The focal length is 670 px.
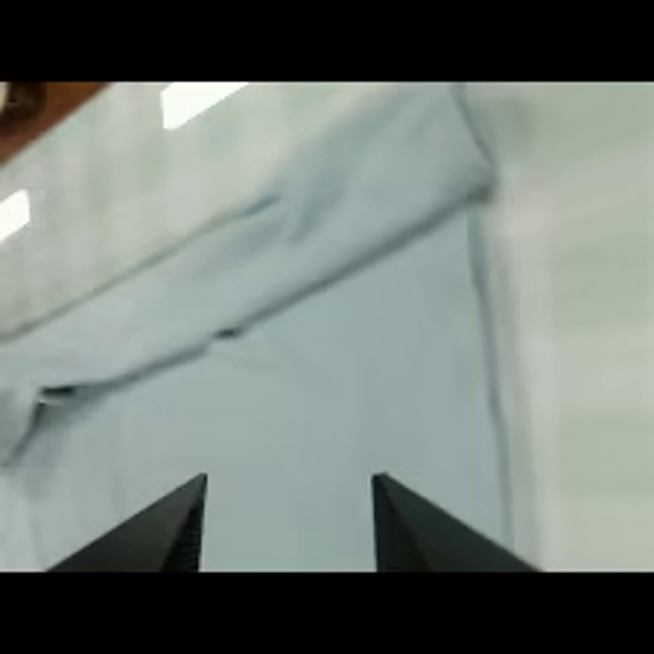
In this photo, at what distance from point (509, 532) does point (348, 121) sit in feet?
0.776

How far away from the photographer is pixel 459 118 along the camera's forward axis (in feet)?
1.072

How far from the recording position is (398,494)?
0.177 meters

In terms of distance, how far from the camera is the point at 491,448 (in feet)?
1.107

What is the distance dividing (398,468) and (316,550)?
8.5 cm

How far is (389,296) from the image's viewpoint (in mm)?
367

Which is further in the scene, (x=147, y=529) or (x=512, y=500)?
(x=512, y=500)

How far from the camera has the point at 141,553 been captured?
0.454 feet

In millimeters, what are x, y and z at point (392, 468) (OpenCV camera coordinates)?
(62, 60, 379)

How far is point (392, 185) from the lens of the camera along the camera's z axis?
1.164 feet

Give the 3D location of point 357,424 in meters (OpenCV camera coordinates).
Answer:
(0.043, 0.036, 0.392)

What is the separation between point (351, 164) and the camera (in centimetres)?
37.3

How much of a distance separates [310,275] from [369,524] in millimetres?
151

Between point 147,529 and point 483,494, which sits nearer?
point 147,529

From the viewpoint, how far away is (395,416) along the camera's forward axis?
0.374m

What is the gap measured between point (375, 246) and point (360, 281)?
0.022 metres

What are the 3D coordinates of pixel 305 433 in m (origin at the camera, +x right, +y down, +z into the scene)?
(0.013, 0.044, 0.420)

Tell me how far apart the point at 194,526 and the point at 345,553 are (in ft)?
0.818

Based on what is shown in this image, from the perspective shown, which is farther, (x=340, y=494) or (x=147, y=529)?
(x=340, y=494)

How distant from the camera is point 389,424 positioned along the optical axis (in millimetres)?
377
